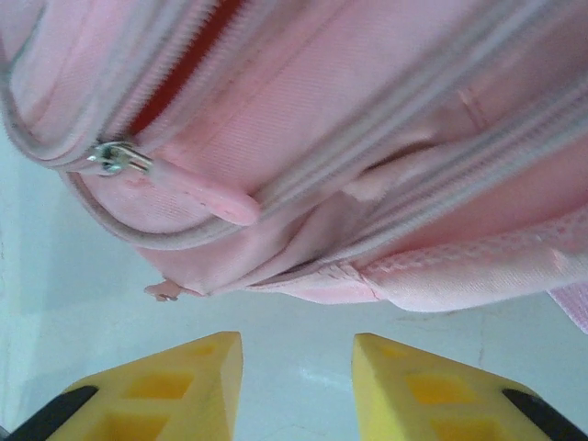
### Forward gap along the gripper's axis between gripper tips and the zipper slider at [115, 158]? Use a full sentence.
The zipper slider at [115, 158] lies ahead of the gripper tips, along the gripper axis, by 2.8cm.

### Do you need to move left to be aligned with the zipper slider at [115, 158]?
Yep

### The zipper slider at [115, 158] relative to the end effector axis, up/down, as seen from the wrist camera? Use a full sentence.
In the wrist camera image, the vertical offset of the zipper slider at [115, 158] from the gripper's pointing line is 4.3cm up.

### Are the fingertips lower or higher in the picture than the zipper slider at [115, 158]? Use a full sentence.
The fingertips are lower in the picture.

